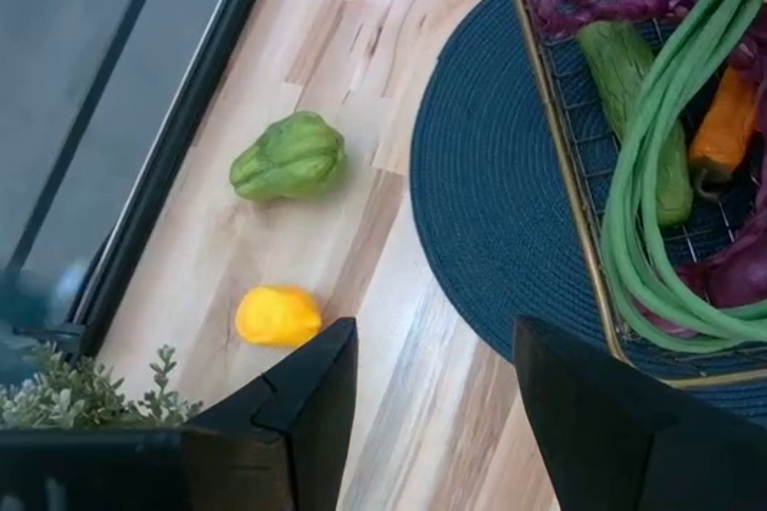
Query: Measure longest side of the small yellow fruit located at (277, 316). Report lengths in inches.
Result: It's about 2.6 in long.
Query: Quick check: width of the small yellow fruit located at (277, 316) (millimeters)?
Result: It measures about 42 mm.
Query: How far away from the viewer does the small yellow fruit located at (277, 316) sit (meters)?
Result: Somewhere near 0.341 m.
